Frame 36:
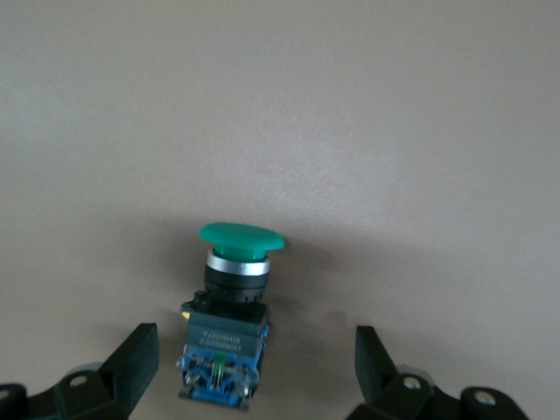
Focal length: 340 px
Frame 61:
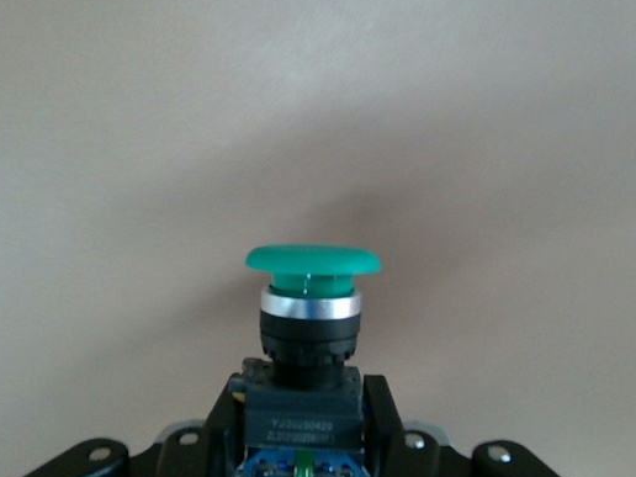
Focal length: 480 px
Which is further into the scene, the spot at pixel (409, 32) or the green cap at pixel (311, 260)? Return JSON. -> {"estimate": "spot at pixel (409, 32)"}
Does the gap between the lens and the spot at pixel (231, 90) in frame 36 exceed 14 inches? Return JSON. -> {"estimate": false}
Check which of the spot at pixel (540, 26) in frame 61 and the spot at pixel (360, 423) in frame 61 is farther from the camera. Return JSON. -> {"estimate": "spot at pixel (540, 26) in frame 61"}
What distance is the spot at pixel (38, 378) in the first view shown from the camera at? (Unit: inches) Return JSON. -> {"estimate_in": 7.0}
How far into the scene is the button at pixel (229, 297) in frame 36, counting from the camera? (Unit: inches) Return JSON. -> {"estimate_in": 5.8}
